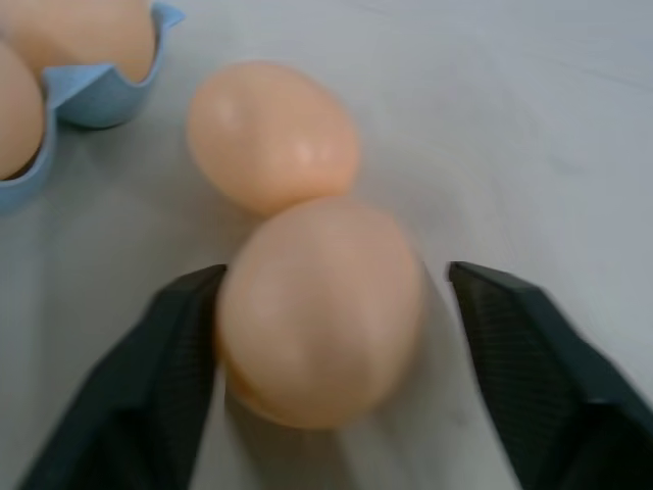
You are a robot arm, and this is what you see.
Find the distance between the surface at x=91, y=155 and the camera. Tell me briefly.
Maybe 12.2 centimetres.

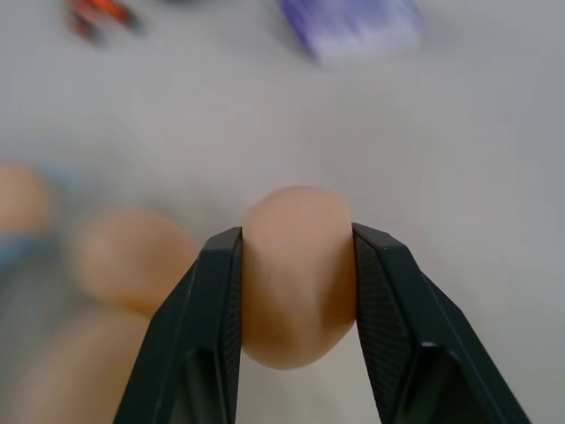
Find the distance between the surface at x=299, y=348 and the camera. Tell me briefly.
Maybe 8.3 centimetres.

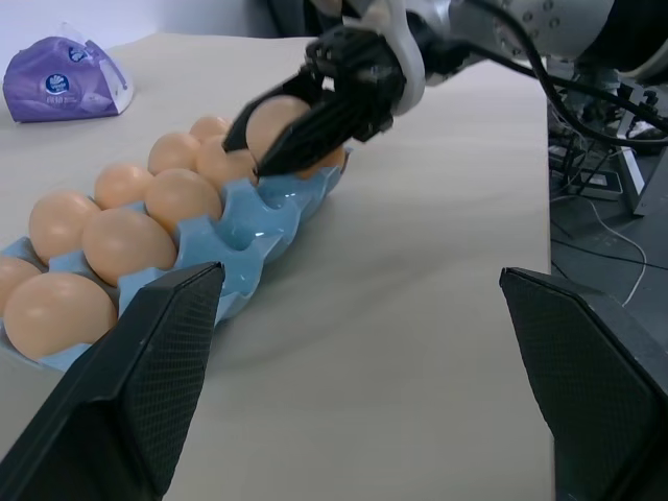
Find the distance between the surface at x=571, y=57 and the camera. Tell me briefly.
Maybe 26.6 centimetres.

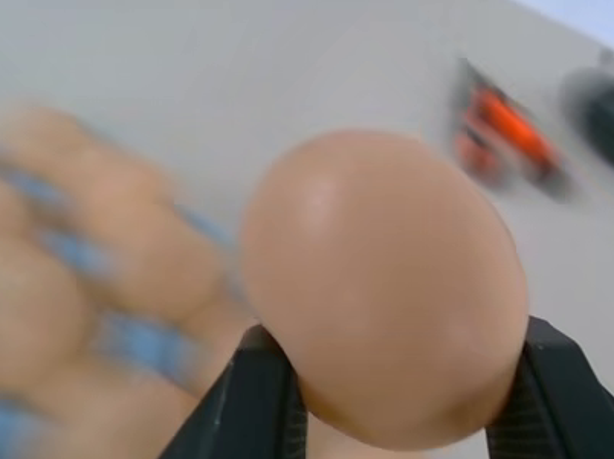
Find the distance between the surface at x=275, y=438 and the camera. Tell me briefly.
Maybe 6.3 centimetres.

